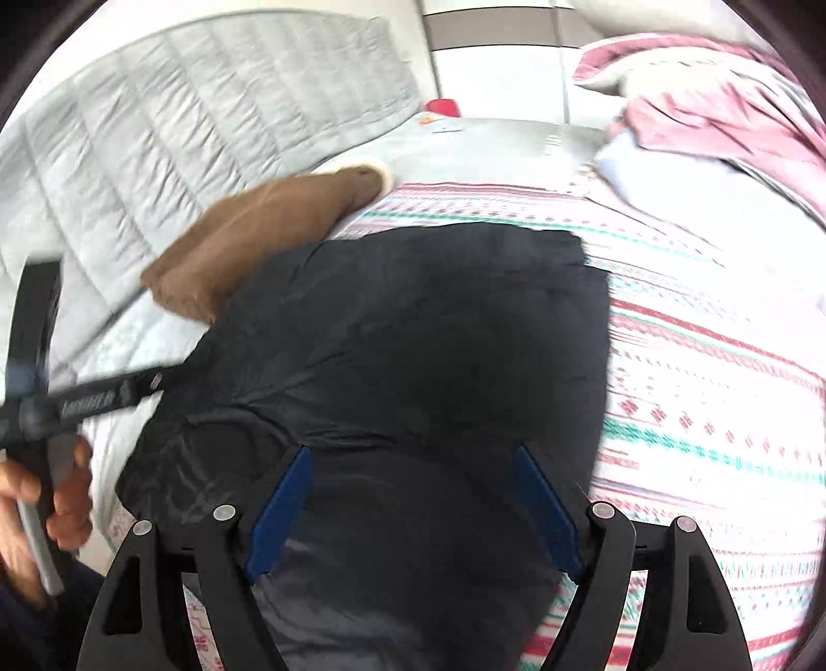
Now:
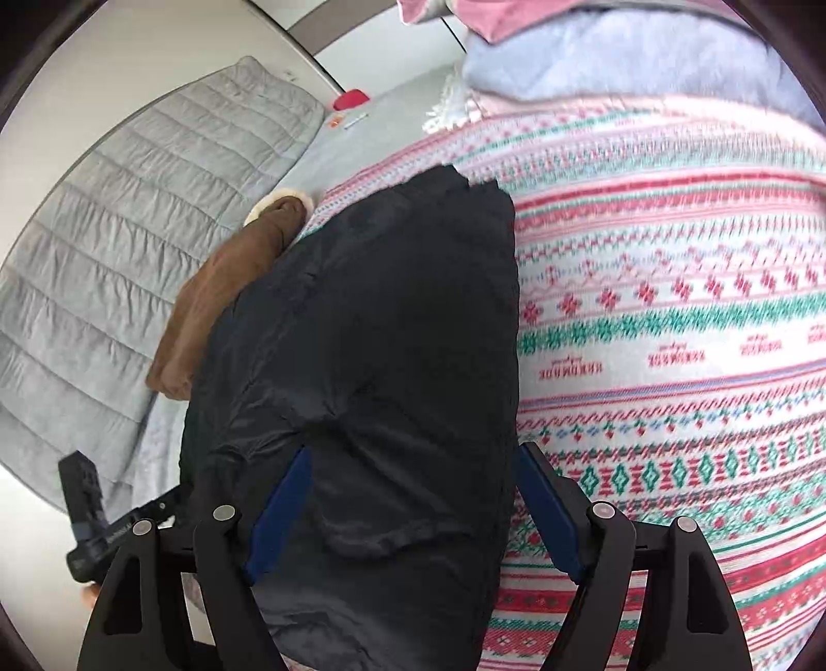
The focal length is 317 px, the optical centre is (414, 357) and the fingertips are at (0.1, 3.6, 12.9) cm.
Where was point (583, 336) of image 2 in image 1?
[633, 436]
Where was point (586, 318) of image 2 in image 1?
[638, 423]
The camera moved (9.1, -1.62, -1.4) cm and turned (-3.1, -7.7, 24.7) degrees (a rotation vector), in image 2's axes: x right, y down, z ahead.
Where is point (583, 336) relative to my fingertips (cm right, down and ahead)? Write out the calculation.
Match in image 1: (633, 436)
Lens distortion: too large to triangulate
Estimated depth ≈ 18.8 cm
Right of the camera ≈ 11.2 cm
Down from the camera ≈ -1.4 cm
Offset = (right, down, depth) − fingertips = (11.2, -1.4, 18.8) − (0.1, 3.6, 12.9) = (11.1, -5.0, 5.9) cm
Would the fingertips close on that exact spot? no
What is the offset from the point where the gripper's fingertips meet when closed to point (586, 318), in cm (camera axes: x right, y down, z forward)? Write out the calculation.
Match in image 1: (638, 423)
Lens distortion: too large to triangulate
Estimated depth ≈ 19.1 cm
Right of the camera ≈ 11.7 cm
Down from the camera ≈ -2.6 cm
Offset = (right, down, depth) − fingertips = (11.7, -2.6, 19.1) − (0.1, 3.6, 12.9) = (11.6, -6.2, 6.2) cm
Would the fingertips close on that exact spot? no
